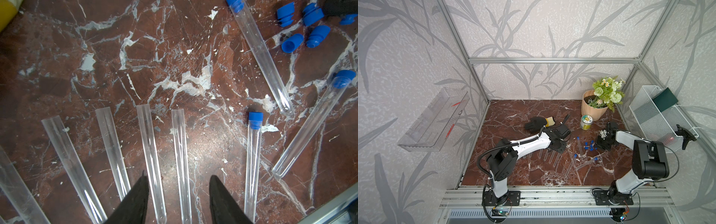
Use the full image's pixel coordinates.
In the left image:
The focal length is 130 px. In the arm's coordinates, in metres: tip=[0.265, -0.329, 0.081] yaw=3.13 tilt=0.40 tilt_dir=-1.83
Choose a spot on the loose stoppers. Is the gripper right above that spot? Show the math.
Loose stoppers: pixel (293, 42)
Going straight down, the gripper lands at: (172, 148)
Gap right in the picture ≈ 0.143 m
Gap up in the picture ≈ 0.124 m
Picture right, in the arm's axes = (cos(yaw), sin(yaw)) = (cos(3.13), sin(3.13)) = (-1.000, 0.012)
Picture up, in the arm's axes = (-sin(yaw), cos(yaw)) = (-0.012, -1.000)
Move = gap right × picture right + gap up × picture up = 0.143 × (-1.000, 0.012) + 0.124 × (-0.012, -1.000) = (-0.144, -0.122) m
Goal = tip + move = (0.265, -0.329) + (-0.144, -0.122) = (0.121, -0.451) m
Length of the move = √((-0.144)² + (-0.122)²) = 0.189 m
Lined up (within 0.02 m)? 0.189 ≥ 0.02, so no
